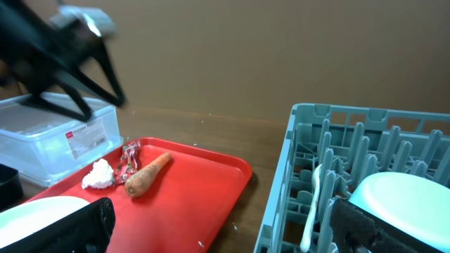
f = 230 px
**tool tip to the orange carrot, distance please**
The distance from the fingertips to the orange carrot is 30 centimeters.

